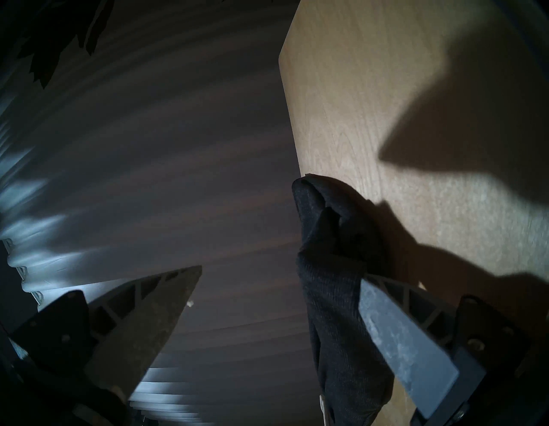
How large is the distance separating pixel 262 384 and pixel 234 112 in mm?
1831

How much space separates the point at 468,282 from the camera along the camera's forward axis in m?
0.07

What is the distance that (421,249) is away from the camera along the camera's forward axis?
0.09m

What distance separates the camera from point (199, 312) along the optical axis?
1148 millimetres

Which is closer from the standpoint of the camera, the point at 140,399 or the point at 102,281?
the point at 102,281

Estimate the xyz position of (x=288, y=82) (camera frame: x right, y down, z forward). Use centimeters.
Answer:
(2.4, -18.3, 28.2)

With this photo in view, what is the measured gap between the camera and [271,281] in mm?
1088

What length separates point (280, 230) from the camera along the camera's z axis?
98.0cm

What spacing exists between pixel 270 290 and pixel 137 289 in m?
1.11

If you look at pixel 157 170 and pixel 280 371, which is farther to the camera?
pixel 280 371

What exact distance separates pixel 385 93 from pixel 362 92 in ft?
0.08

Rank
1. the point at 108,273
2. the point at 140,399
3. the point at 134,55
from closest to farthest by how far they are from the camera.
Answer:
the point at 134,55
the point at 108,273
the point at 140,399

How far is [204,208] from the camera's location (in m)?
0.92

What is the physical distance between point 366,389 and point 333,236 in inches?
5.35

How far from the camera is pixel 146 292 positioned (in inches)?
2.94

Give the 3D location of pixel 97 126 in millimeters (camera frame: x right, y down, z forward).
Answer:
(-732, -359, 759)

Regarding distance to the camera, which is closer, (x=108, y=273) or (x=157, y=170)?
(x=157, y=170)

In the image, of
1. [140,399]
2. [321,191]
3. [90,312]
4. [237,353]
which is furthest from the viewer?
[140,399]

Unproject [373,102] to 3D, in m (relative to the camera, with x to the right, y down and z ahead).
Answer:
(0.054, -0.057, 0.102)

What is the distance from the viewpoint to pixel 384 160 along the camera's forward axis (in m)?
0.11

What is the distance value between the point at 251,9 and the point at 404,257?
94.2 cm

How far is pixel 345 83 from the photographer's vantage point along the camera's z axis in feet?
0.41

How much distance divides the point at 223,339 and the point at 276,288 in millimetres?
518
